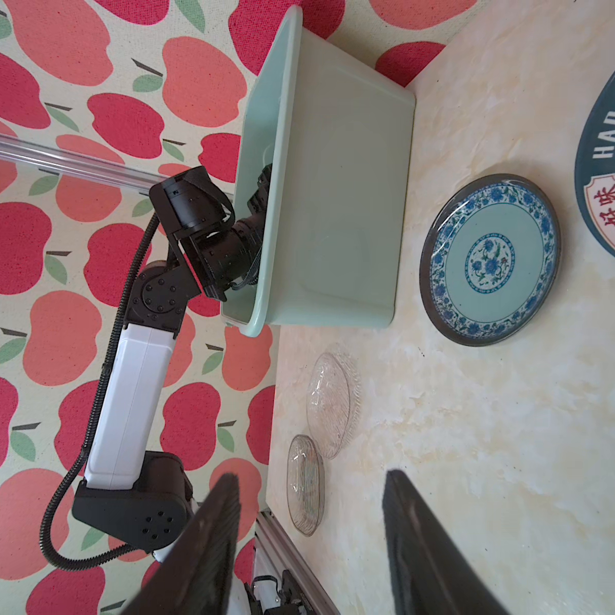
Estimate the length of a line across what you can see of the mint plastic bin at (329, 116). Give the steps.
True span ≈ 30.9 cm
Edges: (306, 324), (336, 48)
Span in pixels = √((336 - 306)² + (324 - 48)²) = 278 px
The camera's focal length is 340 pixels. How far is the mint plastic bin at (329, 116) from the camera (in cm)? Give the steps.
Distance = focal length · true span / span in pixels = 340 · 30.9 / 278 = 37.8 cm
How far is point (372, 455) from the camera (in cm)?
46.1
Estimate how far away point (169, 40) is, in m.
0.495
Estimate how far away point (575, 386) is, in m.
0.252
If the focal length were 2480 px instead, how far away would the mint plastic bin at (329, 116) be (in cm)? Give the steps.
Distance = focal length · true span / span in pixels = 2480 · 30.9 / 278 = 275.7 cm
